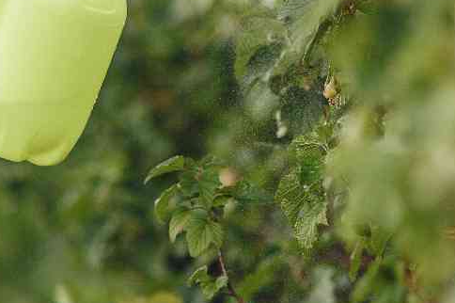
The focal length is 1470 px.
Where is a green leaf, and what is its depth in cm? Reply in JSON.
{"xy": [305, 193], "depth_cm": 119.0}
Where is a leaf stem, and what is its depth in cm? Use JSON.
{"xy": [234, 290], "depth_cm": 127.8}
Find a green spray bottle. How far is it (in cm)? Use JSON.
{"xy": [46, 13], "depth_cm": 124.2}
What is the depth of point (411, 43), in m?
0.810
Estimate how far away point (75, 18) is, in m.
1.248
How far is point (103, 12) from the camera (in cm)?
126.2
